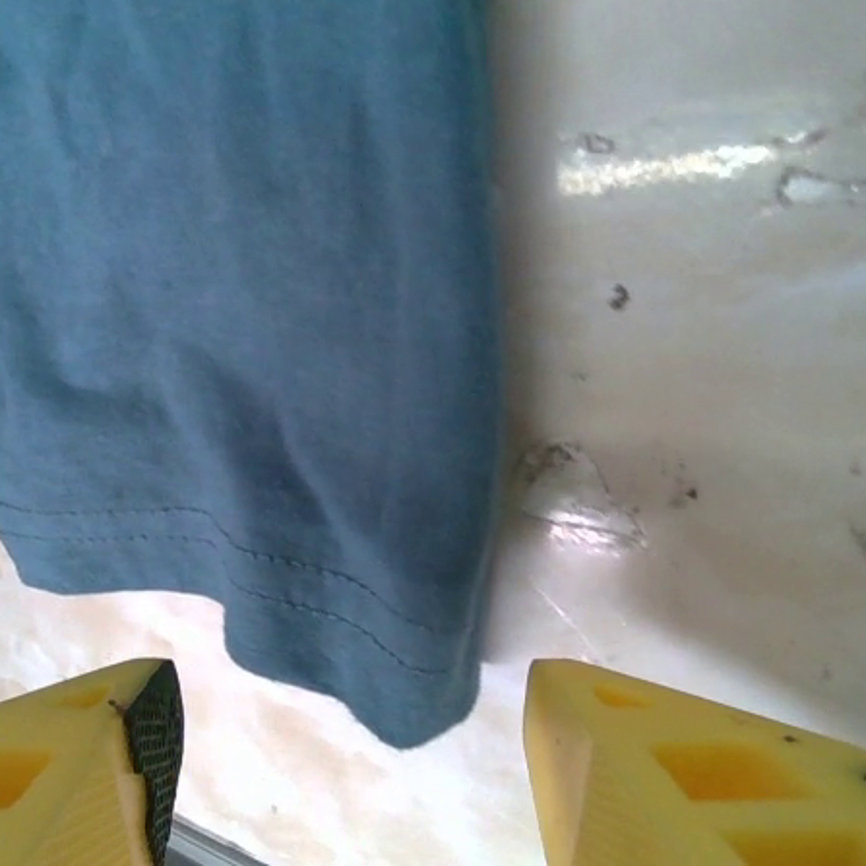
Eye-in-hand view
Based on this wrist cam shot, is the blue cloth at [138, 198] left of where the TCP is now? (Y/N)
Y.

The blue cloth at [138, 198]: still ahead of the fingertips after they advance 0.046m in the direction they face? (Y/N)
Y.

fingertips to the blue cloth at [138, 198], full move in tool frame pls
0.036m to the left, 0.049m up, 0.063m forward.

